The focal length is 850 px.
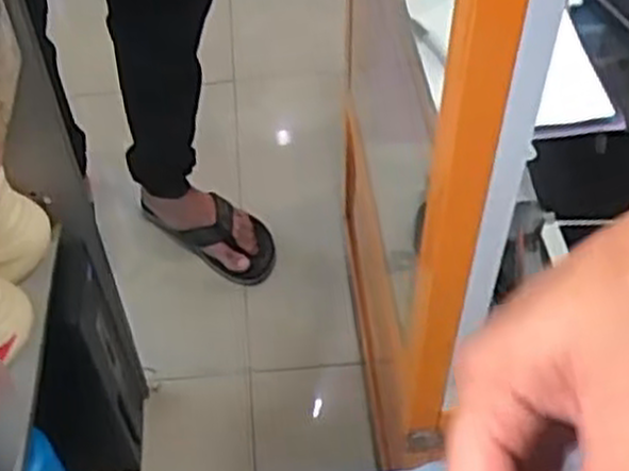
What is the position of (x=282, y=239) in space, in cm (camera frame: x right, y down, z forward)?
(-4.9, 0.7, 125.9)

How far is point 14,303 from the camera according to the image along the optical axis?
27.32 inches

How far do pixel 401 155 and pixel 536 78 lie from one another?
495 millimetres

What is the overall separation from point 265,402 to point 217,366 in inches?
3.18

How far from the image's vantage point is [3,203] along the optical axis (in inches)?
28.45

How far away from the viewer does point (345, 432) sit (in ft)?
3.74

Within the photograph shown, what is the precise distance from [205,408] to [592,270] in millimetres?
899

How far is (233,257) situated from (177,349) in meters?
0.17

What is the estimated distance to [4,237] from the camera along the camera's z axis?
2.380 feet

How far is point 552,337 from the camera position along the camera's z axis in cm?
25.7

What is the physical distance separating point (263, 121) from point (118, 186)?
0.972ft

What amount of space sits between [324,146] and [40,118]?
740 millimetres

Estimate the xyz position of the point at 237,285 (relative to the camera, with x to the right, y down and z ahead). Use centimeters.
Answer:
(-11.1, 7.2, 121.0)

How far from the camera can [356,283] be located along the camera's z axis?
1.22 m

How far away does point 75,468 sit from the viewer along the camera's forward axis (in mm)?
1007

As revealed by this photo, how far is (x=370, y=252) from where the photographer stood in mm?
1154

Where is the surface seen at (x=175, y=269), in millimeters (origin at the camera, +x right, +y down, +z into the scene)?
(-199, 49, 1198)

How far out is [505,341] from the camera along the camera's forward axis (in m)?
0.27
